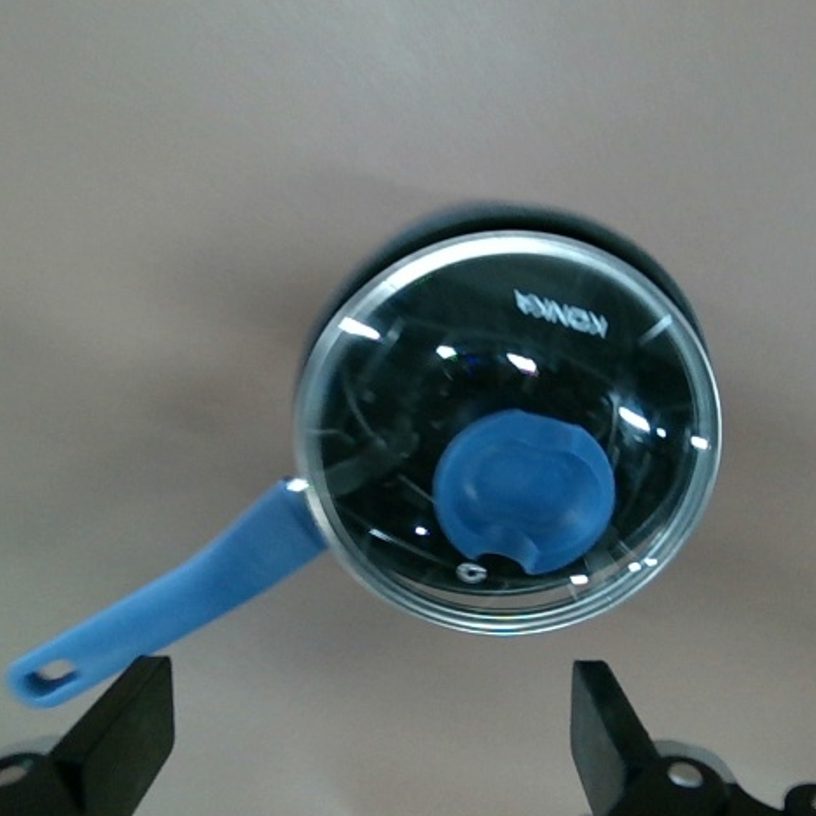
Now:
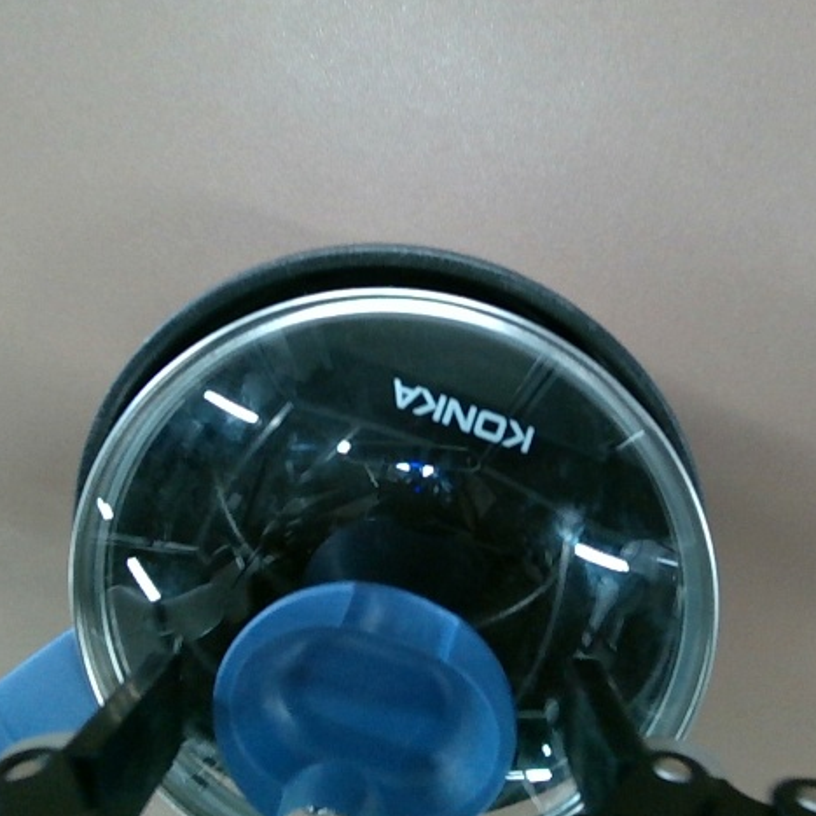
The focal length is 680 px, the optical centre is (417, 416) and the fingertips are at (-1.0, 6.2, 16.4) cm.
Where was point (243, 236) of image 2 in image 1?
[367, 200]
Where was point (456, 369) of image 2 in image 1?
[555, 283]
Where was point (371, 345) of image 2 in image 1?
[502, 270]
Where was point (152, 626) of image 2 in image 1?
[357, 468]
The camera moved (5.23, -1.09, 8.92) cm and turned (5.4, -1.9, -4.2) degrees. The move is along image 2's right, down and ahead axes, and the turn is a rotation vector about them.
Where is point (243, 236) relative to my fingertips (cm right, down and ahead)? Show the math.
In image 1: (367, 200)
Lens distortion: small
Corrected for the turn = (367, 200) rotated by (-5.4, 1.9, 4.2) degrees = (404, 267)
Parallax in x = 404 - 243 = 161 px
Pixels from centre = 404 - 417 = -13 px
Depth = (focal length × move right - pixels from centre × move ahead) / parallax = (680 × 5.23 - (-13) × 8.92) / 161 = (3556.4 - (-115.96)) / 161 = 3672.36 / 161 = 22.8 cm
Right of the camera = (x - centre x) × depth / focal length = (243 - 417) × 22.8 / 680 = -5.8 cm
Down from the camera = (y - centre y) × depth / focal length = (236 - 416) × 22.8 / 680 = -6.0 cm
Offset = (right, down, depth) - fingertips = (-5.8, -6.0, 22.8) - (-1.0, 6.2, 16.4) = (-4.8, -12.2, 6.4) cm
Would the fingertips close on that exact spot? no
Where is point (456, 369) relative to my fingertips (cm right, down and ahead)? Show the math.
In image 1: (555, 283)
Lens distortion: small
Corrected for the turn = (555, 283) rotated by (-5.4, 1.9, 4.2) degrees = (584, 359)
Parallax in x = 584 - 456 = 128 px
Pixels from centre = 584 - 417 = 167 px
Depth = (focal length × move right - pixels from centre × move ahead) / parallax = (680 × 5.23 - 167 × 8.92) / 128 = (3556.4 - 1489.64) / 128 = 2066.76 / 128 = 16.1 cm
Right of the camera = (x - centre x) × depth / focal length = (456 - 417) × 16.1 / 680 = 0.9 cm
Down from the camera = (y - centre y) × depth / focal length = (369 - 416) × 16.1 / 680 = -1.1 cm
Offset = (right, down, depth) - fingertips = (0.9, -1.1, 16.1) - (-1.0, 6.2, 16.4) = (1.9, -7.3, -0.3) cm
Would the fingertips close on that exact spot? no
